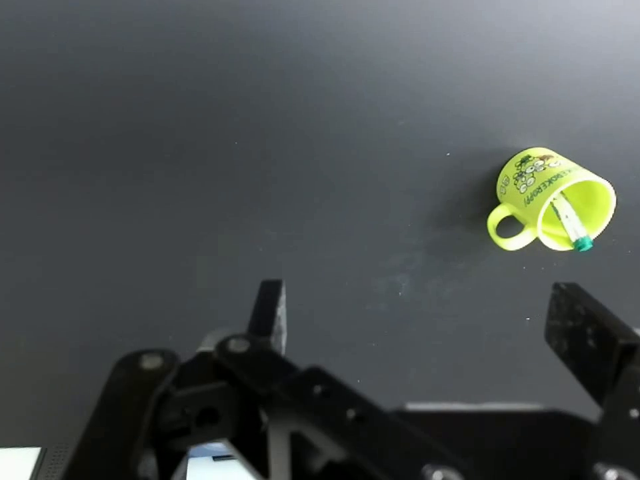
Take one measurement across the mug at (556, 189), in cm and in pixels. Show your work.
Physical size: about 9.7 cm
Edges: (543, 244), (565, 157)
Size in the image = sqrt((565 - 543)^2 + (244 - 157)^2) = 90 px
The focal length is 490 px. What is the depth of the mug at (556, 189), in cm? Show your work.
Depth = focal length * physical size / size in the image = 490 * 9.7 / 90 = 52.8 cm
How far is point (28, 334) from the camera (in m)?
0.579
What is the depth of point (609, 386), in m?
0.128
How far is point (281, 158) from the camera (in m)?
0.525
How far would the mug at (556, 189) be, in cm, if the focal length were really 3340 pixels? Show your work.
Depth = focal length * physical size / size in the image = 3340 * 9.7 / 90 = 360.0 cm
